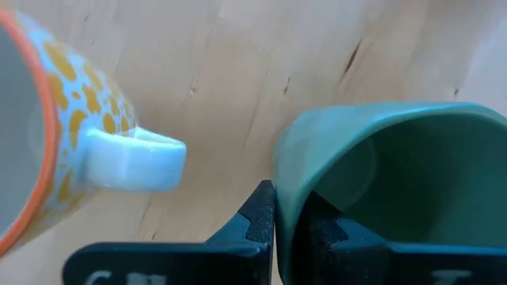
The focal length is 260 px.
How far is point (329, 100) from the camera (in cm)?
18.1
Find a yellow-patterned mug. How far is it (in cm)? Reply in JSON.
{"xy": [78, 147], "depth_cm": 7.4}
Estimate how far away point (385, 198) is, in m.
0.147
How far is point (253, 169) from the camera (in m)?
0.175
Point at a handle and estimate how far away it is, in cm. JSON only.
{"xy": [135, 163], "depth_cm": 8.0}
